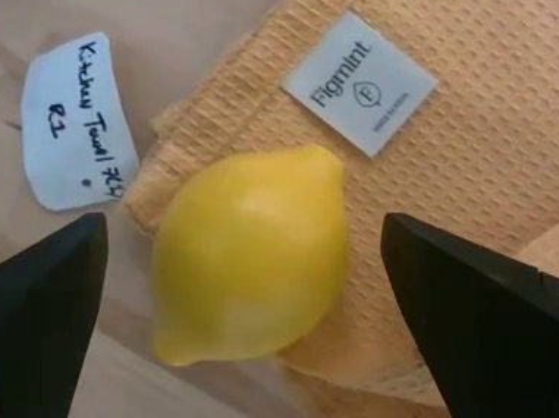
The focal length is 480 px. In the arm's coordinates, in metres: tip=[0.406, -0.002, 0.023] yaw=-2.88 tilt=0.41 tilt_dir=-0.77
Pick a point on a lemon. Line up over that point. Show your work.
Lemon: at (253, 233)
Spot straight below the gripper: (258, 232)
Offset right in the picture: about 0.000 m
Offset up in the picture: about 0.001 m
Picture right, in the arm's axes = (cos(yaw), sin(yaw)) = (cos(-2.88), sin(-2.88)) = (-0.966, -0.259)
Picture up, in the arm's axes = (-sin(yaw), cos(yaw)) = (0.259, -0.966)
Move = offset right * picture right + offset up * picture up = 0.000 * (-0.966, -0.259) + 0.001 * (0.259, -0.966) = (0.000, -0.001) m
Goal = tip + move = (0.406, -0.002) + (0.000, -0.001) = (0.406, -0.003) m
Distance to move = sqrt(0.000^2 + (-0.001)^2) = 0.001 m
Lined up already (within 0.02 m)? 0.001 < 0.02, so yes
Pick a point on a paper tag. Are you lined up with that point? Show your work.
Paper tag: at (357, 81)
Spot straight below the gripper: (258, 232)
Offset right in the picture: about 0.023 m
Offset up in the picture: about 0.036 m
Picture right, in the arm's axes = (cos(yaw), sin(yaw)) = (cos(-2.88), sin(-2.88)) = (-0.966, -0.259)
Picture up, in the arm's axes = (-sin(yaw), cos(yaw)) = (0.259, -0.966)
Move = offset right * picture right + offset up * picture up = 0.023 * (-0.966, -0.259) + 0.036 * (0.259, -0.966) = (-0.013, -0.041) m
Goal = tip + move = (0.406, -0.002) + (-0.013, -0.041) = (0.393, -0.043) m
Distance to move = sqrt((-0.013)^2 + (-0.041)^2) = 0.043 m
Lined up (within 0.02 m)? 0.043 >= 0.02, so no
